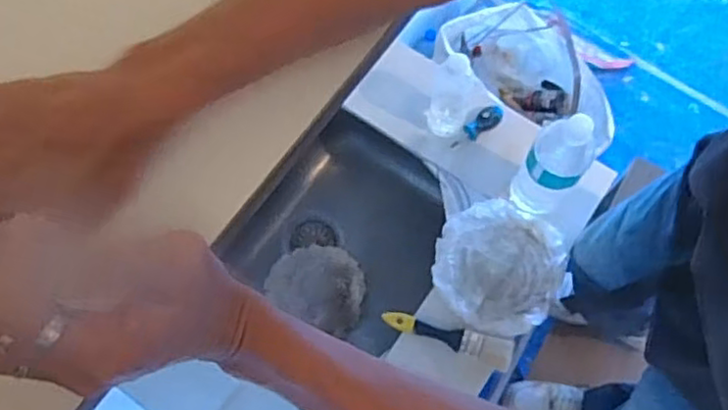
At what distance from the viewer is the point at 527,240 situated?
97.7 centimetres

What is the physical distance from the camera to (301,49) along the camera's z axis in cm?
36.5

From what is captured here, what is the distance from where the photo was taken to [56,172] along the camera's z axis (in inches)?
13.94

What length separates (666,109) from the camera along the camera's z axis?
1997 mm

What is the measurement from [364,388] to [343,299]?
0.916 meters

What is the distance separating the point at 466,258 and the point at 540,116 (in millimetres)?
565

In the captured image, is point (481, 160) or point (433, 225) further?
point (433, 225)

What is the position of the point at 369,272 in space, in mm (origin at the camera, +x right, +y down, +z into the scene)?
(11, 128, 1260)

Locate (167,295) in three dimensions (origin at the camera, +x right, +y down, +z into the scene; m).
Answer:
(-0.085, 0.039, 0.287)

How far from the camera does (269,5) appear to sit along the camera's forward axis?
0.347 meters

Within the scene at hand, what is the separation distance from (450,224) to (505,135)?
16.5 cm

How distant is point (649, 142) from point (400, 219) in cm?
111.9

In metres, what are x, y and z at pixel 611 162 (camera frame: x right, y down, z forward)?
(0.765, -0.132, 2.018)

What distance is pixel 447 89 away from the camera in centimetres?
103.3

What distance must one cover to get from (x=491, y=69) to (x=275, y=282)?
67.2 centimetres

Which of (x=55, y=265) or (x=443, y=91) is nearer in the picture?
(x=55, y=265)

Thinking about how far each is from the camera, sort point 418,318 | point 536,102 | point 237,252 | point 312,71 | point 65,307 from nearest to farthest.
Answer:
point 65,307 → point 312,71 → point 418,318 → point 237,252 → point 536,102

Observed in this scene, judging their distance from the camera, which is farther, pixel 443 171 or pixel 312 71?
pixel 443 171

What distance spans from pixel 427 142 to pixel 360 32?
26.75 inches

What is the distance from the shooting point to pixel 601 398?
3.832 feet

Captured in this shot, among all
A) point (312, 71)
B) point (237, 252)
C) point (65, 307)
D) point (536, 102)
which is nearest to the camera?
point (65, 307)

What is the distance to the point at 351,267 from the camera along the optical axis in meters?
1.259

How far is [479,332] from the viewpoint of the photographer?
0.929 m
